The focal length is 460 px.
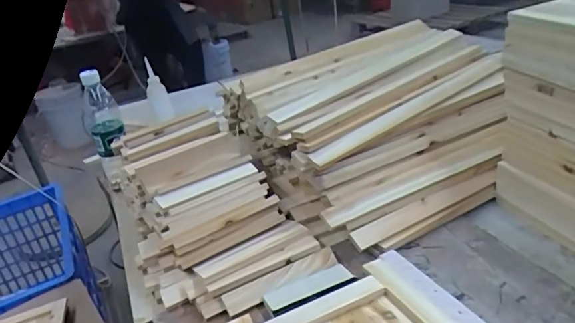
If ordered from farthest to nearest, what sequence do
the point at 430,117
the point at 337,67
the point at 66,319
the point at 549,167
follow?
the point at 66,319 > the point at 337,67 > the point at 430,117 > the point at 549,167

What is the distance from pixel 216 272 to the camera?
571 millimetres

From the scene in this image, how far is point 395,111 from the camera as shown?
0.707 metres

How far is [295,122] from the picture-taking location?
66.0cm

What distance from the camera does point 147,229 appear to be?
0.688 m

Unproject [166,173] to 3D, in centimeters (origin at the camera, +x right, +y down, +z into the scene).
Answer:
(-17.9, 1.8, 67.2)

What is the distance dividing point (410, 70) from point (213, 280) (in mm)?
506

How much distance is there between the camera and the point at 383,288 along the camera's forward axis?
53.5cm

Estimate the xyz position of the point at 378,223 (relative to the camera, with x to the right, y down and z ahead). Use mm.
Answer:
(123, 84, 619)

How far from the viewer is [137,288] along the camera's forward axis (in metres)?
0.628

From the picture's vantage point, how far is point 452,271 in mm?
574

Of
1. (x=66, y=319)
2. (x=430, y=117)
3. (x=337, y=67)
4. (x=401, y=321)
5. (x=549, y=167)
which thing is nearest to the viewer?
(x=401, y=321)

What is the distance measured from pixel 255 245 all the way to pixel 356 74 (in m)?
0.331

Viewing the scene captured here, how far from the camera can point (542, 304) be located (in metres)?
0.509

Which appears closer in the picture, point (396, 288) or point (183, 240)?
point (396, 288)

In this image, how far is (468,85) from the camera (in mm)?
762

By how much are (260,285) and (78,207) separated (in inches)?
70.49

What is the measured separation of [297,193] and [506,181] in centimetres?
31.3

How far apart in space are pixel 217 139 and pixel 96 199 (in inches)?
62.26

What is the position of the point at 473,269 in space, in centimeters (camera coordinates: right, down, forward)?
(23.4, 13.6, 57.4)

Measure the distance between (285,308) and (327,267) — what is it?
0.084 meters

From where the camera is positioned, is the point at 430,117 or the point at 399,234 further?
the point at 430,117

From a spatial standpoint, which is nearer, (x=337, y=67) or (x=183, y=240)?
(x=183, y=240)
